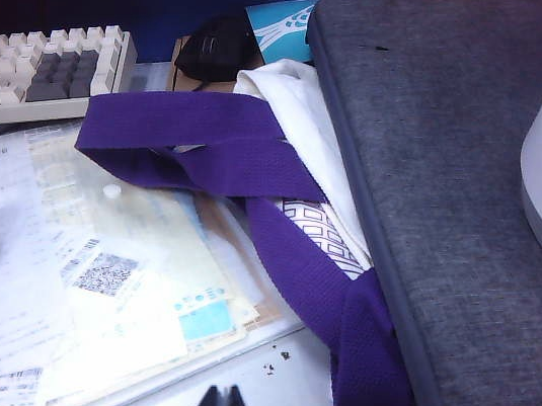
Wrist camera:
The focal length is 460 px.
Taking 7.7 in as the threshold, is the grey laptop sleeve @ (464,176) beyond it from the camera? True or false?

True

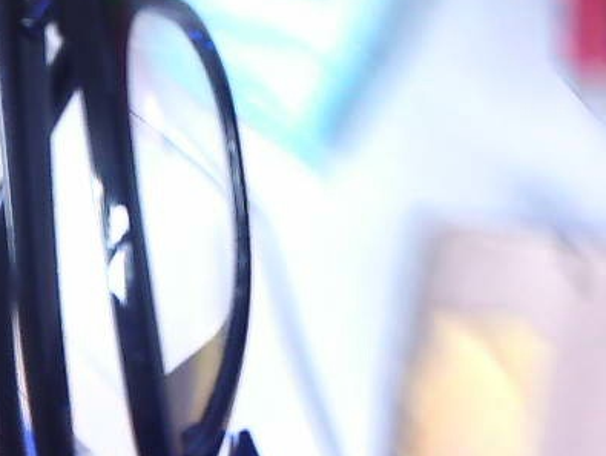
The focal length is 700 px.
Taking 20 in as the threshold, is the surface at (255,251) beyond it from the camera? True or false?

False

